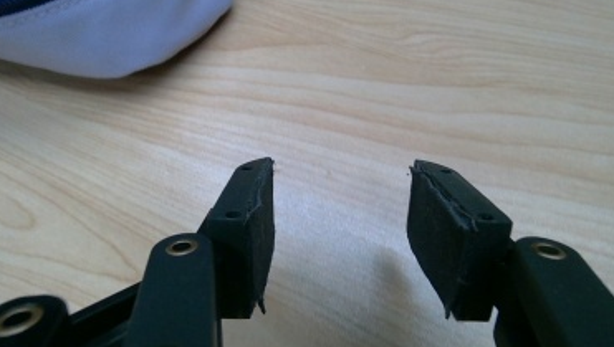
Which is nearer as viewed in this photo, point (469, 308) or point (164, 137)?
point (469, 308)

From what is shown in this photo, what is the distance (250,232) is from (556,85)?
16.0cm

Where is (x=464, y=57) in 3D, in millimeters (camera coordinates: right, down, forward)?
(76, -56, 172)

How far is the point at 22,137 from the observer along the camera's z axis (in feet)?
0.51

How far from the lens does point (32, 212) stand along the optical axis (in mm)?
133

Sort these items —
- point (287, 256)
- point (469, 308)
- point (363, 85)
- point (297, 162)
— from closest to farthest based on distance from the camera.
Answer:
1. point (469, 308)
2. point (287, 256)
3. point (297, 162)
4. point (363, 85)

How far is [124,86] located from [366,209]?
0.412ft

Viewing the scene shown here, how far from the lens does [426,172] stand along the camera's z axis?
8.9cm

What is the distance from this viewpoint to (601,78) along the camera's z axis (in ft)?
0.53

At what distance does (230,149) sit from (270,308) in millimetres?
65

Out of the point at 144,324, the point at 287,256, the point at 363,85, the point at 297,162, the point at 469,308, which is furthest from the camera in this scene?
the point at 363,85

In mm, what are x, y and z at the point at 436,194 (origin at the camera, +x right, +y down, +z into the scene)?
(29, 5, 80)

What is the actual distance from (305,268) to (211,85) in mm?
98

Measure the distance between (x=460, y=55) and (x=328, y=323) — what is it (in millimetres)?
138

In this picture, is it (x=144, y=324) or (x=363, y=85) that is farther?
(x=363, y=85)

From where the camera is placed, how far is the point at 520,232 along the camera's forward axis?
12.1 cm

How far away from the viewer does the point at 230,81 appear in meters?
0.17

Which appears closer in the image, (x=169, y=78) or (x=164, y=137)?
(x=164, y=137)

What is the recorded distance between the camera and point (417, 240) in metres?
0.09

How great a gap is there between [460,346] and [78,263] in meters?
0.12

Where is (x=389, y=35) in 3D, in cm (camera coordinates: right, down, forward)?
(4.2, -7.0, 18.2)

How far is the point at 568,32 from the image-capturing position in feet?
0.59

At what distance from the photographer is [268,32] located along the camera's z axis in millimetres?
188
